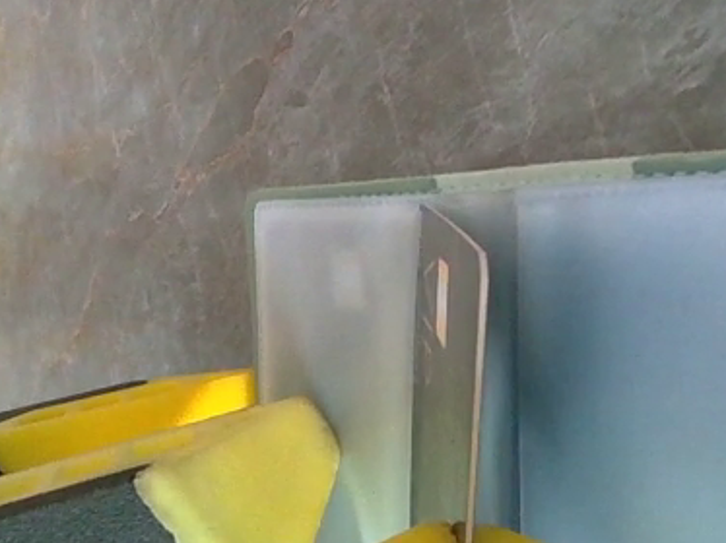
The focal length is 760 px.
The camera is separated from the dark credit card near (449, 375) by 10.5 centimeters.
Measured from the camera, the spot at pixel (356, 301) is 13.6 centimeters away.
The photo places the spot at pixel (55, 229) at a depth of 34.5 centimeters.
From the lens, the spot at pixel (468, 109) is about 12.6 centimeters away.
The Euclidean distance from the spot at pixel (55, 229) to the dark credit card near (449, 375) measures 28.1 centimeters.
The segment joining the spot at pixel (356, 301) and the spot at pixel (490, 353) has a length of 3.5 centimeters.
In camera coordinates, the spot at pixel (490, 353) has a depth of 10.8 centimeters.
